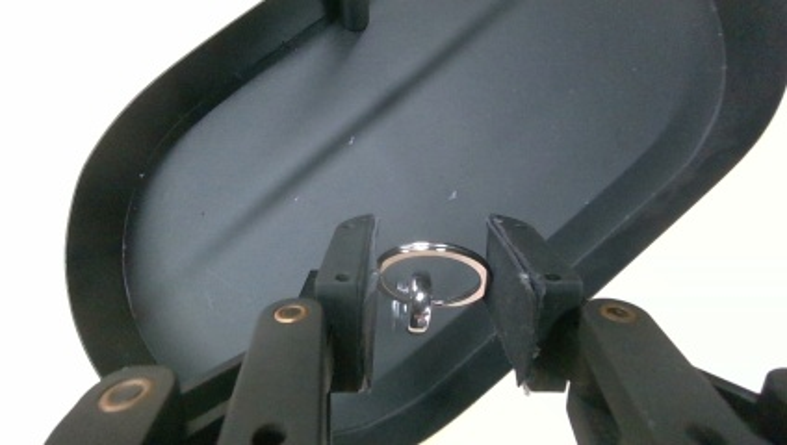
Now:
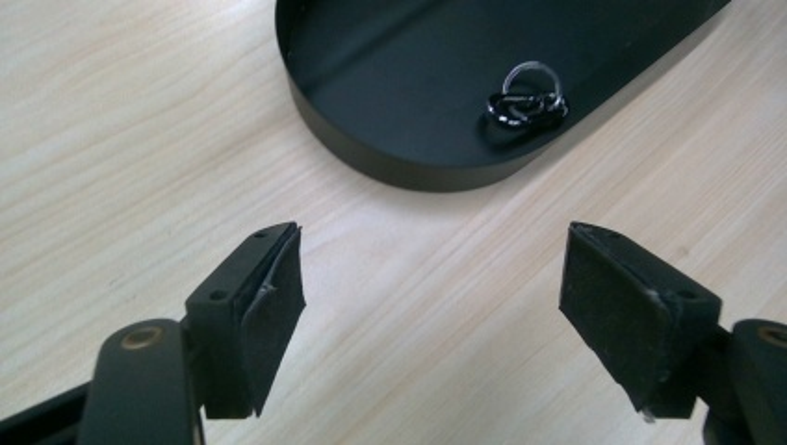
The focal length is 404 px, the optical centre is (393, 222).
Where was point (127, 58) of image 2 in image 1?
out of view
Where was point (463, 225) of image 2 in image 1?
out of view
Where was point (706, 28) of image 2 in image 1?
[694, 169]
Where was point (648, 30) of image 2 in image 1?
[617, 177]
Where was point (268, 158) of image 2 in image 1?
hidden
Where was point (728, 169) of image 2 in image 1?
hidden
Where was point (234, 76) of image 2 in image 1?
[53, 287]
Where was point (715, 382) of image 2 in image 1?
on the gripper
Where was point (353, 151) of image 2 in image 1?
hidden
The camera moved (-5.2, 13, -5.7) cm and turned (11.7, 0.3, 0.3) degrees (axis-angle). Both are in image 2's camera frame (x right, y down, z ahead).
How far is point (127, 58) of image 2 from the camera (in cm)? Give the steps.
In image 1: out of view, so can't triangulate
Depth ≈ 20.0 cm
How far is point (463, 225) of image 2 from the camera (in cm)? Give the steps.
In image 1: out of view, so can't triangulate
Depth ≈ 19.1 cm
